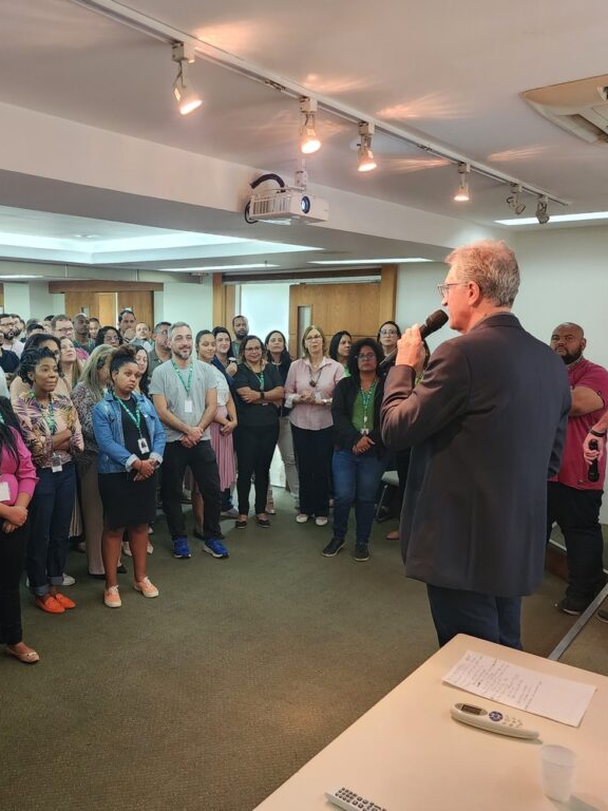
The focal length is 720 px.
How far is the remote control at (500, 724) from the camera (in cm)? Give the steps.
Edges: (450, 710), (539, 734)
Real span parallel to the image plane: about 19.9 cm
Apparent span = sqrt((539 - 450)^2 + (734 - 710)^2) = 92 px
Depth = focal length * real span / apparent span = 720 * 19.9 / 92 = 155.7 cm
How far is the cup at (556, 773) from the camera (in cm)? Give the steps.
Edges: (560, 745), (555, 802)
Real span parallel to the image plane: about 10.5 cm
Apparent span = sqrt((560 - 555)^2 + (802 - 745)^2) = 57 px
Depth = focal length * real span / apparent span = 720 * 10.5 / 57 = 132.6 cm
